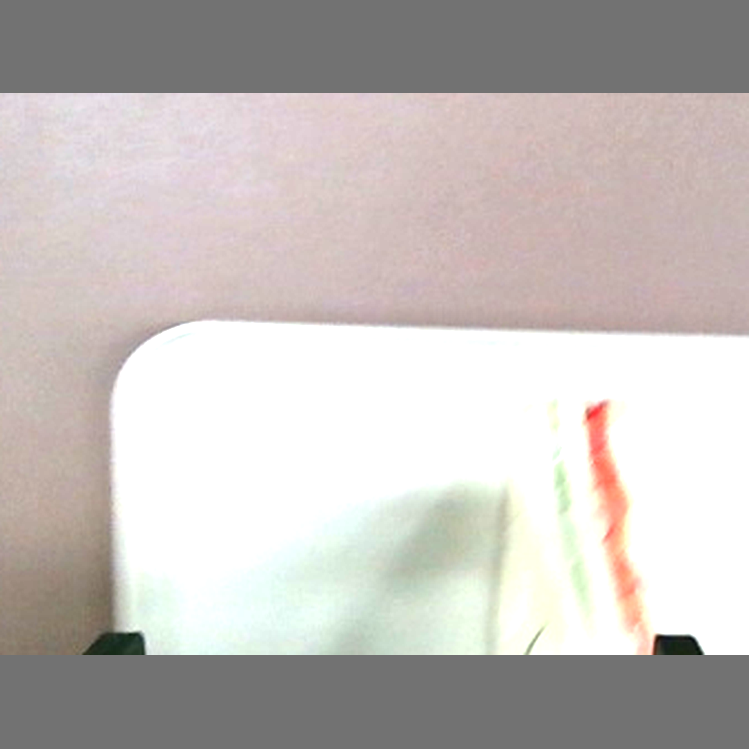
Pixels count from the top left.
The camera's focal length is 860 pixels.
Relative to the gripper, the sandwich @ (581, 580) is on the right.
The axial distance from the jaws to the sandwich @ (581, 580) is 18.8 centimeters.
